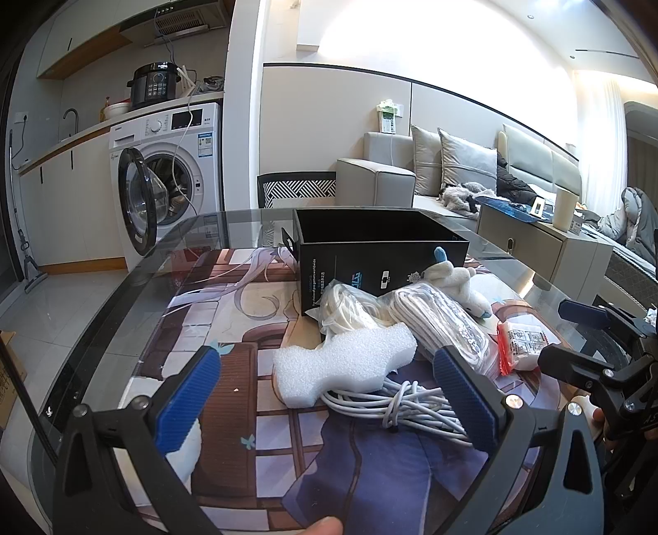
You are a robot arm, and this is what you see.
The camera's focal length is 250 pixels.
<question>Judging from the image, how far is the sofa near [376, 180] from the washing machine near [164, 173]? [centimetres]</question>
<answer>Somewhere around 96.2cm.</answer>
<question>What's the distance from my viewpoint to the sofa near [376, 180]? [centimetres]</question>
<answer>It's roughly 96.1cm from the lens.</answer>
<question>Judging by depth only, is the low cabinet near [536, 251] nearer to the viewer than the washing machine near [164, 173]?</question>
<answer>Yes</answer>
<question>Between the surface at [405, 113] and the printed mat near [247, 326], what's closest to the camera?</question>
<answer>Looks like the printed mat near [247, 326].</answer>
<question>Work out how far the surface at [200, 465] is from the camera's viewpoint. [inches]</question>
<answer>The surface at [200, 465] sits about 4.0in away.</answer>
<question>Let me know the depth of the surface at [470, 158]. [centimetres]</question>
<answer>The surface at [470, 158] sits about 126.9cm away.</answer>
